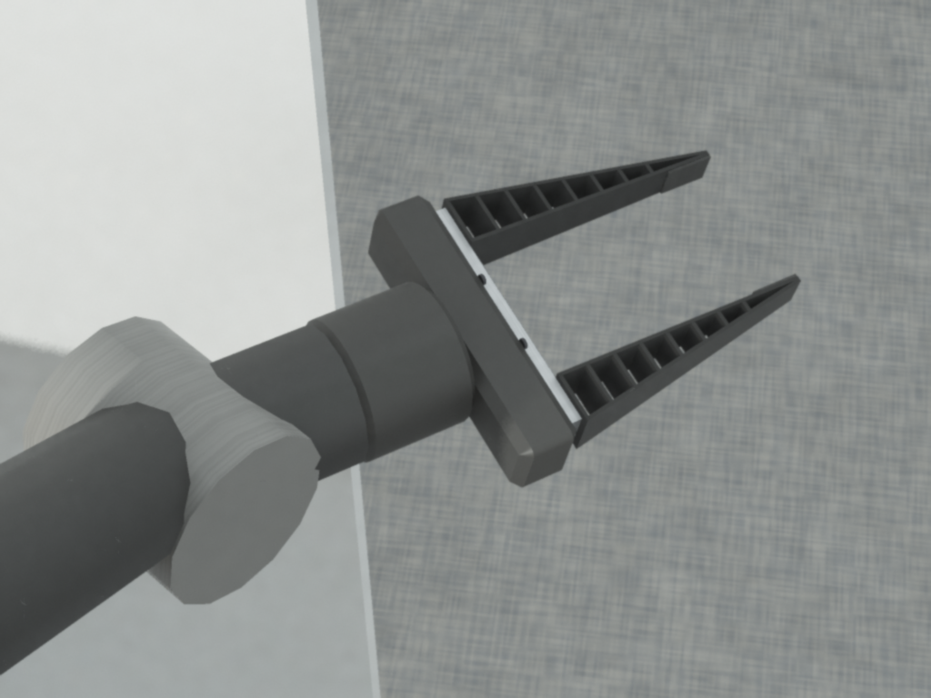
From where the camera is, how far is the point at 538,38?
2.277 metres

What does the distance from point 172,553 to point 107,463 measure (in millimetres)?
52

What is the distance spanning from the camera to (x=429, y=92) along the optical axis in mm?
2227

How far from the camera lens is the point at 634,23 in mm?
2290

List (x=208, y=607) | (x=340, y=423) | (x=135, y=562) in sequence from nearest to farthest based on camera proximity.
(x=135, y=562), (x=340, y=423), (x=208, y=607)

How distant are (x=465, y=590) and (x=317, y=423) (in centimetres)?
108.4

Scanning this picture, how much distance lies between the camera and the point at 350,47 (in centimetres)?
227.1

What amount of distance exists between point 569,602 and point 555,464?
3.410ft

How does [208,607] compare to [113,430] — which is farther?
[208,607]

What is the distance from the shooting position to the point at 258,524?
0.774m

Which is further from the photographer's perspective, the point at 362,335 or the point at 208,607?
the point at 208,607

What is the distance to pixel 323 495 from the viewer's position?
1.143 m

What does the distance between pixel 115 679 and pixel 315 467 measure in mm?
627

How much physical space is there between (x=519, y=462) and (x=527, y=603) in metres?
1.051

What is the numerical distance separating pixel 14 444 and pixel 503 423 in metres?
0.440

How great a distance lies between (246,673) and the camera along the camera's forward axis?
4.352 feet

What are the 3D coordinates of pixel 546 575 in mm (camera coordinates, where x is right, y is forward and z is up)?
(74, 1850, -207)

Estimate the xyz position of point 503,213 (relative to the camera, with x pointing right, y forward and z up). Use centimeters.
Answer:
(1.6, 87.0, 5.8)

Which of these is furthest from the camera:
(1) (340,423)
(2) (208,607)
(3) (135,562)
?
(2) (208,607)

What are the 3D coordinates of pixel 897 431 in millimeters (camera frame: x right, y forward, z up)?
(415, 1944, -79)

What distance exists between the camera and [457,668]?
179.3 centimetres

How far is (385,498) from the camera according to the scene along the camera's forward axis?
1.903 meters
